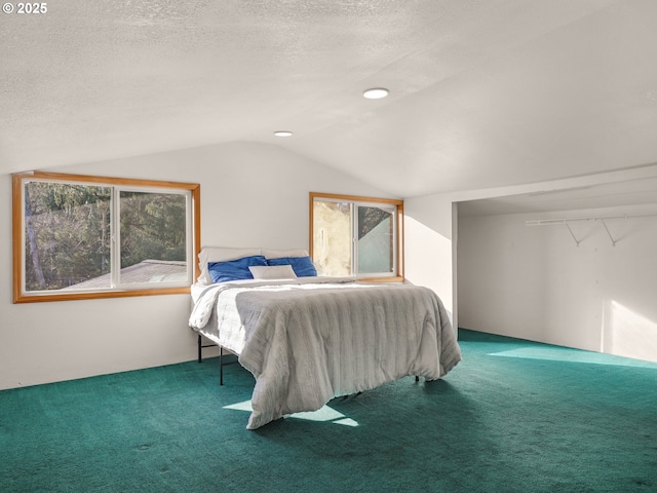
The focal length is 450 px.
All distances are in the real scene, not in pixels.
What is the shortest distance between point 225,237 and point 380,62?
298cm

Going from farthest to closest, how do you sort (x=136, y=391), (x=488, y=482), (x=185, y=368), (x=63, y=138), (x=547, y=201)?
(x=547, y=201)
(x=185, y=368)
(x=136, y=391)
(x=63, y=138)
(x=488, y=482)

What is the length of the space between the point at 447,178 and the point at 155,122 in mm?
3331

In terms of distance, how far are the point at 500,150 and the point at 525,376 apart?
2.04 m

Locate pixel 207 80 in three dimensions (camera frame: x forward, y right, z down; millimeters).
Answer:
(2145, -577, -793)

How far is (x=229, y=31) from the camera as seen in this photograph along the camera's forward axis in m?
1.56

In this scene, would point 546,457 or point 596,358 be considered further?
point 596,358

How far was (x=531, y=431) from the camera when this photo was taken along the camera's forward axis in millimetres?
2752

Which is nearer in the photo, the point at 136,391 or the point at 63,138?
the point at 63,138

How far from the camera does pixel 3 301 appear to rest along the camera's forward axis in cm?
373

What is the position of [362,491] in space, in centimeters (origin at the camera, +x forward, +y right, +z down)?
(210, 16, 115)

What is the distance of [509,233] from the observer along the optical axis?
5.88 metres

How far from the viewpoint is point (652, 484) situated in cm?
214

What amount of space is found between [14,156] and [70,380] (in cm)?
201

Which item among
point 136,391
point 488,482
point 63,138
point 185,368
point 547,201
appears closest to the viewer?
point 488,482

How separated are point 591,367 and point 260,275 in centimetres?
333

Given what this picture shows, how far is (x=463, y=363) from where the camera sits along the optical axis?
14.5ft

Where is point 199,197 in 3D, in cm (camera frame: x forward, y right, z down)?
(467, -134, -51)

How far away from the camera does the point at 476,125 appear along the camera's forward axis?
3.76 metres

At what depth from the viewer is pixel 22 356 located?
3.78 m

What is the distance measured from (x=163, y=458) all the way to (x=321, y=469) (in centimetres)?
87

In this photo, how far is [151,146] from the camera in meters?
3.87

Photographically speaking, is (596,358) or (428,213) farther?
(428,213)
